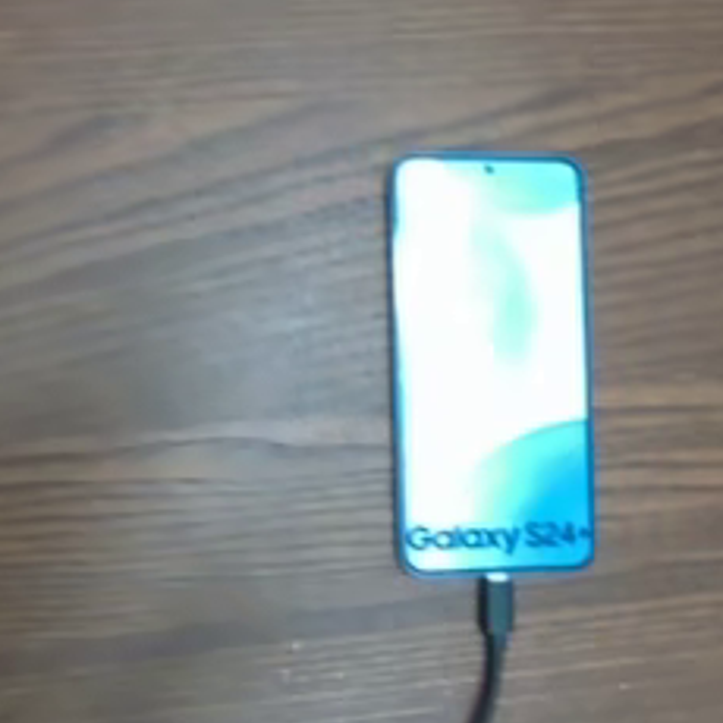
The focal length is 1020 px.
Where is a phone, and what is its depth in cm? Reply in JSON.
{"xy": [491, 366], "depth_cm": 39.1}
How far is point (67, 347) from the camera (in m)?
0.379
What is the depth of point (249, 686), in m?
0.380
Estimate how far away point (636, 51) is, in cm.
41.4
